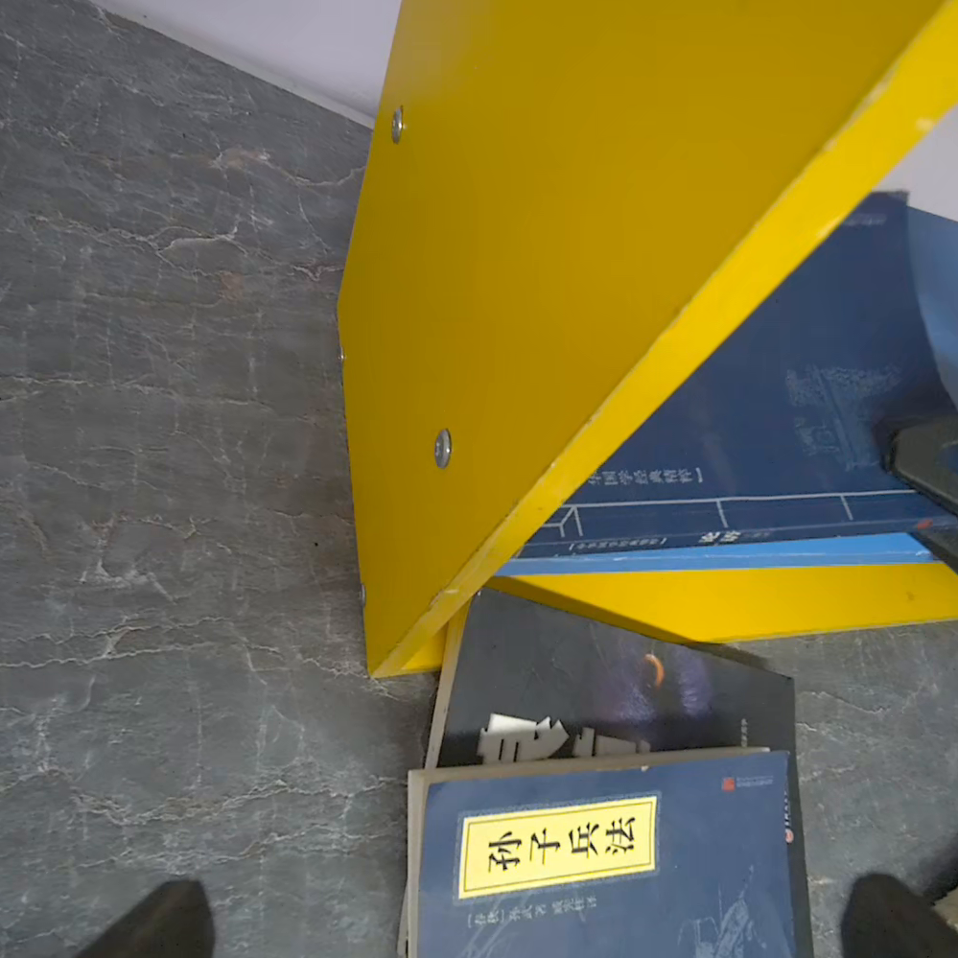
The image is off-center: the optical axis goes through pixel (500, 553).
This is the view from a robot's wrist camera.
Where does the black book lie, in cm, relative to the point between the gripper's closed fingertips? Use camera axes x right, y down, z forward.
Answer:
(2.2, 1.0, 21.7)
Describe the yellow title label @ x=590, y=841's position with the gripper's fingertips as the reference point: three values x, y, z in cm, camera axes x right, y down, z forward.
Answer:
(3.4, 6.6, 18.5)
